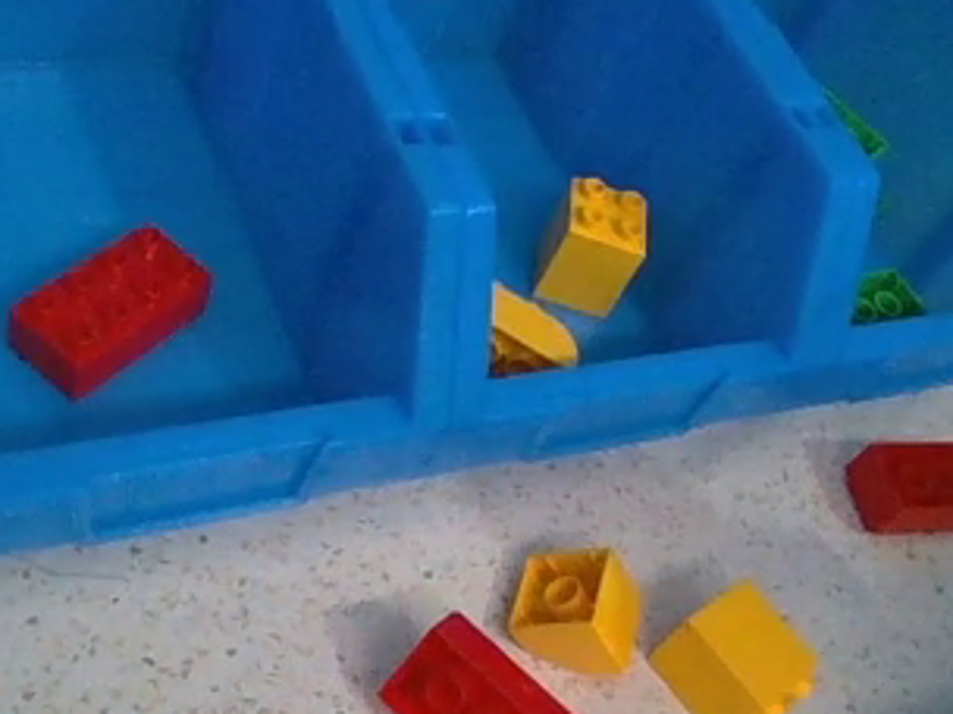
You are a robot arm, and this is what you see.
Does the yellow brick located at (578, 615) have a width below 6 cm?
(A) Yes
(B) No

(A) Yes

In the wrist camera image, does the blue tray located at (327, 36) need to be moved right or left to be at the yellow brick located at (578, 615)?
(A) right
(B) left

(A) right

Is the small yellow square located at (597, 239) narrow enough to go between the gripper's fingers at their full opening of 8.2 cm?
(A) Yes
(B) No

(A) Yes

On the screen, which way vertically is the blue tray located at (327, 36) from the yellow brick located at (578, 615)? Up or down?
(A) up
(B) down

(A) up

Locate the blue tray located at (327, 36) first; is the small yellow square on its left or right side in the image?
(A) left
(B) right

(B) right

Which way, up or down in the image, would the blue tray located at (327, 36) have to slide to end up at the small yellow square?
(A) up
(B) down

(B) down

